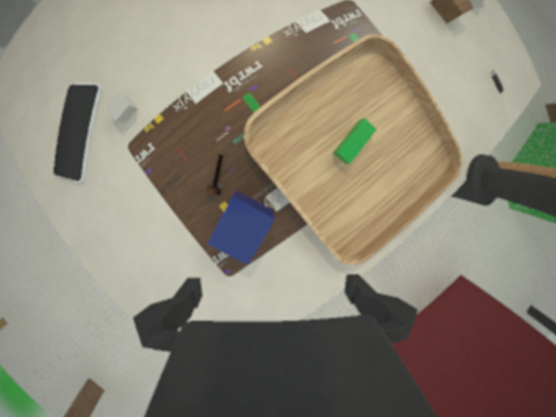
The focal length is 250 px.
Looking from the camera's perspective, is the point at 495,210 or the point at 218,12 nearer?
the point at 218,12

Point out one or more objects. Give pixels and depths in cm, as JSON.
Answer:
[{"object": "plug", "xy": [496, 81], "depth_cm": 30.1}, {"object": "phone", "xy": [75, 131], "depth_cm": 27.5}, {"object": "bolt", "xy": [215, 179], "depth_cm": 30.2}, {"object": "block", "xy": [241, 228], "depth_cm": 27.7}, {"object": "tray", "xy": [383, 168], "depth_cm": 32.5}]

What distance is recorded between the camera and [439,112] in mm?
288

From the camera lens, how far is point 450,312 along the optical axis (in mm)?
1209

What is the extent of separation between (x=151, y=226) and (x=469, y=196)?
514 mm

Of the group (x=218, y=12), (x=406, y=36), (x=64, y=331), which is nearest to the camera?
(x=218, y=12)

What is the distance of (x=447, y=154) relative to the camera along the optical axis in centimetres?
32.7

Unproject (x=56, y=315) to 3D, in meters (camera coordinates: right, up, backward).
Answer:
(-1.682, -0.786, -1.237)

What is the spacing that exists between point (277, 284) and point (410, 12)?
488mm

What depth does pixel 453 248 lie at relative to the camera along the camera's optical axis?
133.0cm

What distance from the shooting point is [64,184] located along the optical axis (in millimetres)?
296

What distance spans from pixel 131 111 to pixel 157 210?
0.143m

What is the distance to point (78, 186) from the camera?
0.981 ft

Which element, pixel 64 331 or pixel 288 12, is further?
pixel 64 331

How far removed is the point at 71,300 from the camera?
122.1cm

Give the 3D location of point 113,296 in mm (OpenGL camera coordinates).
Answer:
(-276, -144, -338)

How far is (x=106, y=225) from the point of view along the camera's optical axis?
0.315m

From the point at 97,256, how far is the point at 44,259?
1.568 meters
